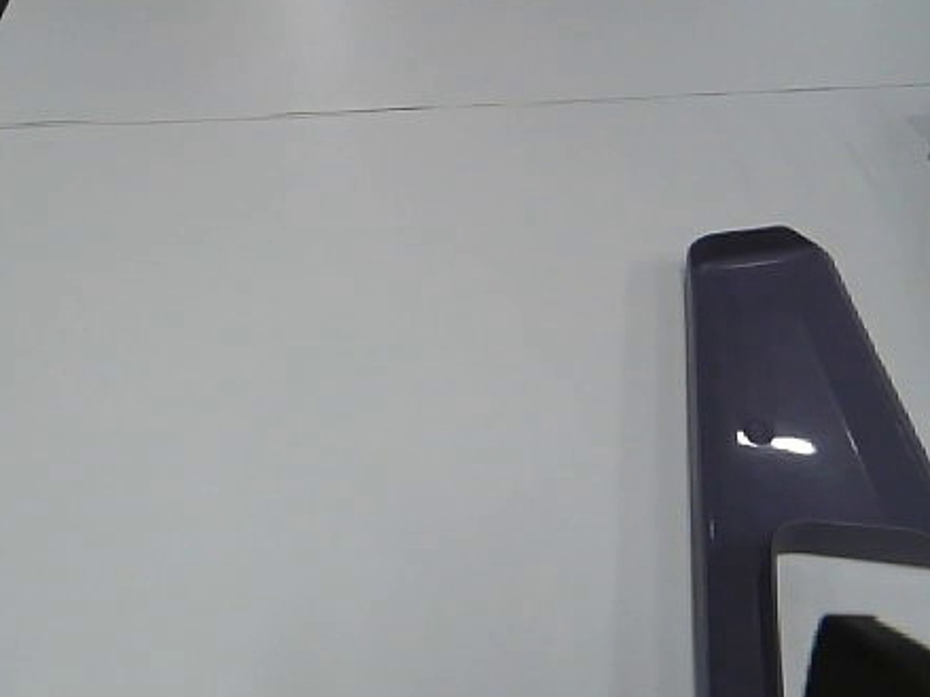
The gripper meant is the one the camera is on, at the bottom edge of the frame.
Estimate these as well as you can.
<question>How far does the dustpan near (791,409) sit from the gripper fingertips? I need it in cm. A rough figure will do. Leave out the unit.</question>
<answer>40</answer>
